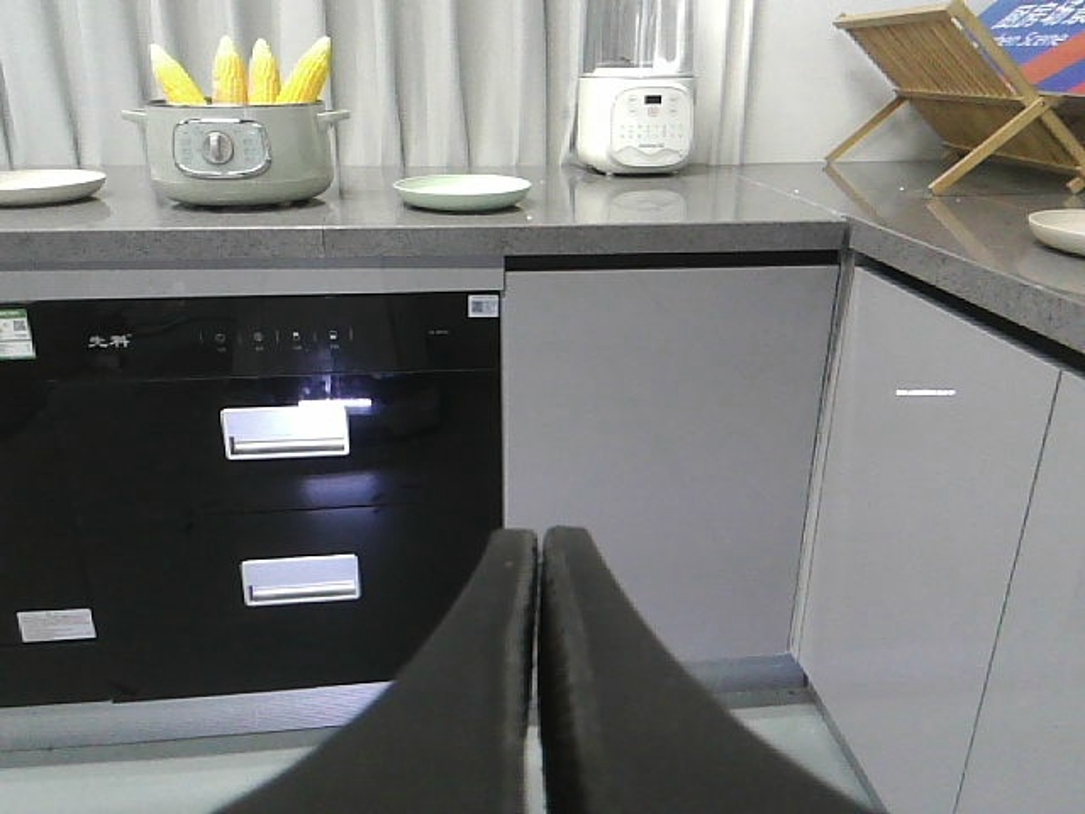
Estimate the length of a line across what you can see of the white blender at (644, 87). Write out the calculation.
Physical span ~ 19.6 cm
Opposite edges: (578, 87), (694, 87)
Span in pixels = 694 - 578 = 116 px
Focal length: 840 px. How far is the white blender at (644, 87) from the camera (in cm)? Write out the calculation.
Distance from the camera = focal length * physical span / span in pixels = 840 * 19.6 / 116 = 141.9 cm
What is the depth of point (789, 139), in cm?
173.2
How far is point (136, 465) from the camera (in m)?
1.158
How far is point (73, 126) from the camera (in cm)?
159.7
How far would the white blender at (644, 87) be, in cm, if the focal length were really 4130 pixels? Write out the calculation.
Distance from the camera = focal length * physical span / span in pixels = 4130 * 19.6 / 116 = 697.8 cm
